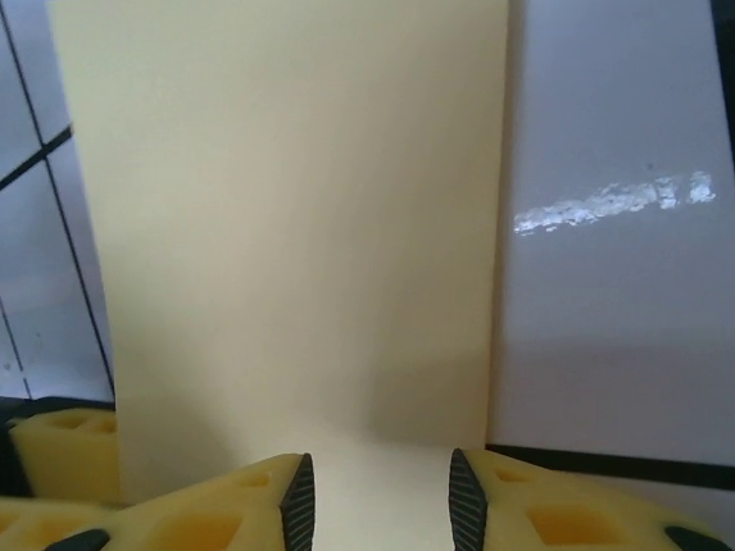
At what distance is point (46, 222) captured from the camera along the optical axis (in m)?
0.195

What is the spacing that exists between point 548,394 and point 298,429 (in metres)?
0.064

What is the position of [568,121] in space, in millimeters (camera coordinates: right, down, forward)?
(29, -23, 74)

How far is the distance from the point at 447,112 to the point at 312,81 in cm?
3.1

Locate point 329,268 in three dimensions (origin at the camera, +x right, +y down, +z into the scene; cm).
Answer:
(-0.8, -0.1, 10.9)

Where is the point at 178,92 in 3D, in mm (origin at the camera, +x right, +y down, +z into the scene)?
(-45, -44, 122)

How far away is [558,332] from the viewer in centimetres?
8.2

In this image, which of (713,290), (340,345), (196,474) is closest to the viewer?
(713,290)

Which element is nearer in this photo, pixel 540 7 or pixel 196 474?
pixel 540 7

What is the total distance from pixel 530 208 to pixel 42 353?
0.233 m

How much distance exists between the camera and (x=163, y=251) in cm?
13.8

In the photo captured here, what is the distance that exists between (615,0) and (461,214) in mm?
37

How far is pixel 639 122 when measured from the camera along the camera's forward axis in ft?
0.226

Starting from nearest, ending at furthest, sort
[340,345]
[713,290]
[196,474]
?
[713,290] < [340,345] < [196,474]

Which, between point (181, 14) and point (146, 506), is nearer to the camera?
point (146, 506)

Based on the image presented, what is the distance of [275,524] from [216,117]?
89 millimetres

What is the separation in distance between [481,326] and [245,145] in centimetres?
6.6

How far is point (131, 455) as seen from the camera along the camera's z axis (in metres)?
0.144

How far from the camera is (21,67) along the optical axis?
0.598 feet

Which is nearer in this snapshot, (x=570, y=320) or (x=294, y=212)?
(x=570, y=320)

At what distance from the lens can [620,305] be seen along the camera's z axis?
0.246 feet

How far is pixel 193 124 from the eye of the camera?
0.122m

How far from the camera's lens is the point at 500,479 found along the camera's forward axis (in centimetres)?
7.5
